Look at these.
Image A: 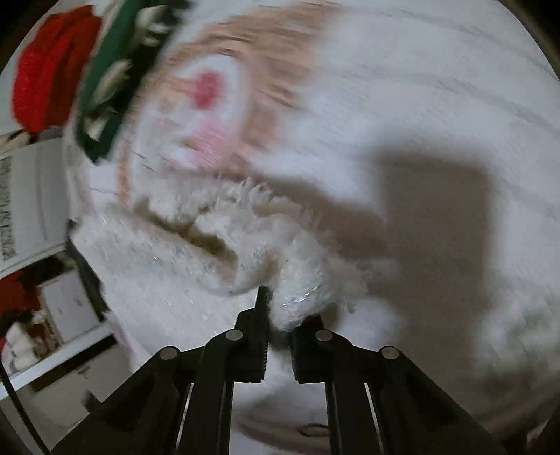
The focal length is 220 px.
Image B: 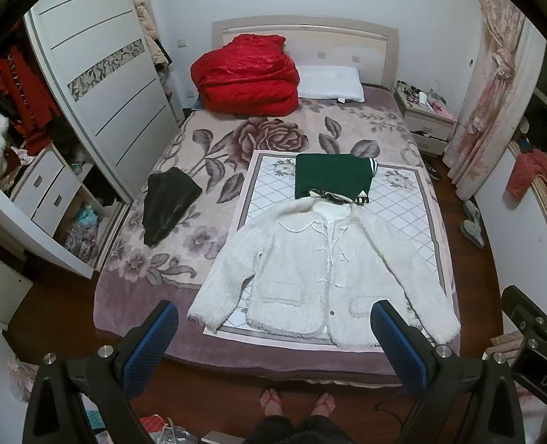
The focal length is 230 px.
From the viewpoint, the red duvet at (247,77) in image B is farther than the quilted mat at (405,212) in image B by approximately 245mm.
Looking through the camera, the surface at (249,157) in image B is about 1080mm away.
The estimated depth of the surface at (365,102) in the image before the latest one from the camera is 115mm.
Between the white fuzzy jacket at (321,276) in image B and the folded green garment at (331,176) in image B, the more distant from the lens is the folded green garment.
